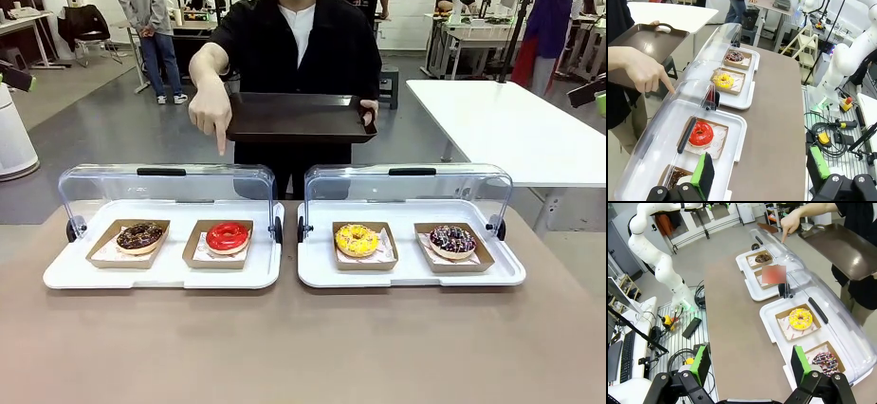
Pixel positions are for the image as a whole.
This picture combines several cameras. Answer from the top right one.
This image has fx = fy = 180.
sensor-to-red donut at 701,134 distance (mm) ... 575
pixel 845,53 depth from viewpoint (mm) ... 755
camera depth of pixel 875,83 (mm) ... 2825
nearest to cam (pixel 819,24|pixel 801,186) ... pixel 801,186
pixel 818,126 distance from viewpoint (mm) ... 912
